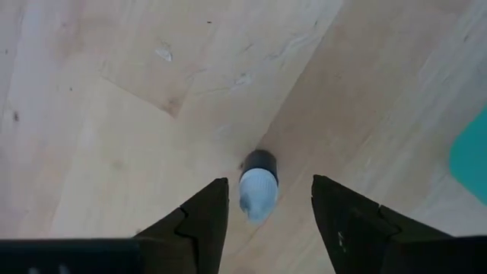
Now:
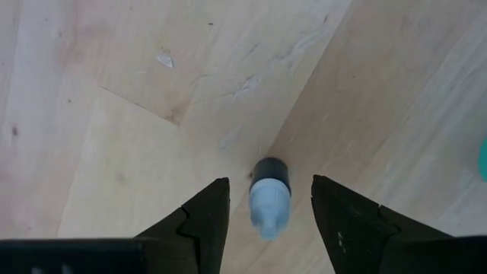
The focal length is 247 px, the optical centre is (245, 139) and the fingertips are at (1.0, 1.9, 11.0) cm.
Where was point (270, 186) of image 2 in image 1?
[259, 175]
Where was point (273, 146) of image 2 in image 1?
[263, 139]
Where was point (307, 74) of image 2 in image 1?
[297, 73]
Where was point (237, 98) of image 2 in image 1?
[231, 93]
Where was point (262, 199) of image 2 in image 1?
[251, 187]
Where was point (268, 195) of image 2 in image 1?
[256, 184]
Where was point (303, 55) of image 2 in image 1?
[294, 56]
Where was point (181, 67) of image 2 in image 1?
[179, 61]
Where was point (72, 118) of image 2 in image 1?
[72, 106]
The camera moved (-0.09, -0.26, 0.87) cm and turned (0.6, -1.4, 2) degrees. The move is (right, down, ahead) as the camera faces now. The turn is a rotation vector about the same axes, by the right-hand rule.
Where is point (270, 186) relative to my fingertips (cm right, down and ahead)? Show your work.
Match in image 1: (259, 175)
Lens distortion: small
With the camera's turn undone = (259, 175) rotated by (-0.6, 1.4, -2) degrees = (266, 177)
Disparity in y = 177 - 186 = -9 px, too small to triangulate
Depth by eye ≈ 9.9 cm
Right of the camera = (x - centre x) · depth / focal length = (270 - 245) · 9.9 / 247 = 1.0 cm
Down from the camera = (y - centre y) · depth / focal length = (186 - 139) · 9.9 / 247 = 1.9 cm
Offset = (right, down, depth) - fingertips = (1.0, 1.9, 9.9) - (1.0, 1.9, 11.0) = (0.0, 0.0, -1.1) cm
Between the fingers? yes
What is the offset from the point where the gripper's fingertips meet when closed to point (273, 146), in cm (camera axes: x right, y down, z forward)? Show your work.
Match in image 1: (263, 139)
Lens distortion: small
With the camera's turn undone = (263, 139) rotated by (-0.6, 1.4, -2) degrees = (269, 141)
Disparity in y = 141 - 146 = -5 px, too small to triangulate
Depth by eye ≈ 13.2 cm
Right of the camera = (x - centre x) · depth / focal length = (273 - 245) · 13.2 / 247 = 1.5 cm
Down from the camera = (y - centre y) · depth / focal length = (146 - 139) · 13.2 / 247 = 0.4 cm
Offset = (right, down, depth) - fingertips = (1.5, 0.4, 13.2) - (1.0, 1.9, 11.0) = (0.5, -1.5, 2.2) cm
Between the fingers? no
